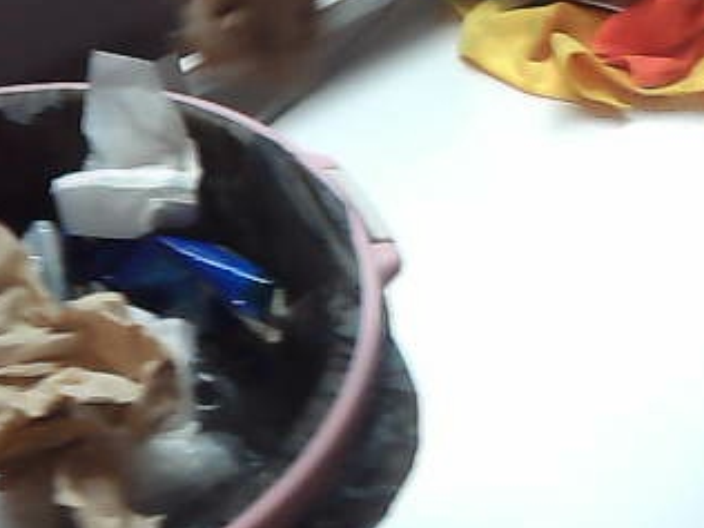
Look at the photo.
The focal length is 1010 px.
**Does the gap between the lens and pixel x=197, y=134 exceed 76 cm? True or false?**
false

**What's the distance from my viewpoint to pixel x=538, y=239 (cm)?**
72.9 cm or so.

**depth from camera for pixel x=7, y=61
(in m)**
0.767 m or so.

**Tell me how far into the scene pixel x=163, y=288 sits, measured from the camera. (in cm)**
Close to 36.0 cm.

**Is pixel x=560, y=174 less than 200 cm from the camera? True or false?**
true

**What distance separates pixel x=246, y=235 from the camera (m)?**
Depth: 0.382 m.

